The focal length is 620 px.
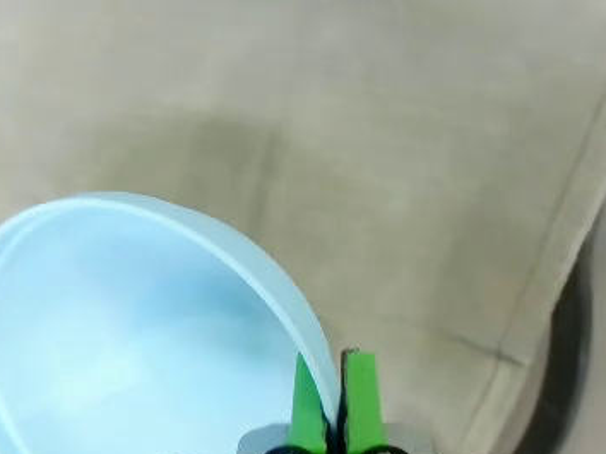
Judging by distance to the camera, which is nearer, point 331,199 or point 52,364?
point 52,364

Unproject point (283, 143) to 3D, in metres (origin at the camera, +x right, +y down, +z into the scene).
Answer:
(-0.006, -0.025, 0.187)

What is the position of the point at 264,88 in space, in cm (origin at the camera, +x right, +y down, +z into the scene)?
(-1.2, -4.1, 18.2)

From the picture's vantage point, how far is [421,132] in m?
0.172

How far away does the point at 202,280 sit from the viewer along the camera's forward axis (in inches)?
6.07

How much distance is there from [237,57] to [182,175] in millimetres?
44

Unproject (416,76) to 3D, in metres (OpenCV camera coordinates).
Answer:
(0.031, -0.042, 0.167)

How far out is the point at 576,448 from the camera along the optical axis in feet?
0.698

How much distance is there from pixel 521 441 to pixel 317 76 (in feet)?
0.482

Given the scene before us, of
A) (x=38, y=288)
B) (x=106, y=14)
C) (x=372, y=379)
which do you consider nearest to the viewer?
(x=372, y=379)

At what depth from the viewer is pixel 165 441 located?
0.169 metres

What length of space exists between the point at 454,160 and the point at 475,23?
0.039 metres

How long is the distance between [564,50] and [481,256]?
0.065 metres

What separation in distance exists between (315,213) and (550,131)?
0.075m

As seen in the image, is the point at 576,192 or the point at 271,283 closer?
the point at 271,283

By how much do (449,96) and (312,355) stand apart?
83 mm

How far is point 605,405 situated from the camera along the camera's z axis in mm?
203

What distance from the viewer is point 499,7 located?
15.2 cm

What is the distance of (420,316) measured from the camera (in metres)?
0.193

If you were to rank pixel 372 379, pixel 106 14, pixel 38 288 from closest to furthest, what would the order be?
pixel 372 379
pixel 38 288
pixel 106 14

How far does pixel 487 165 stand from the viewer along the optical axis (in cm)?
16.9

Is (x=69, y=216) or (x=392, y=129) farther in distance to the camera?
(x=392, y=129)

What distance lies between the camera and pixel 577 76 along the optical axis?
155mm
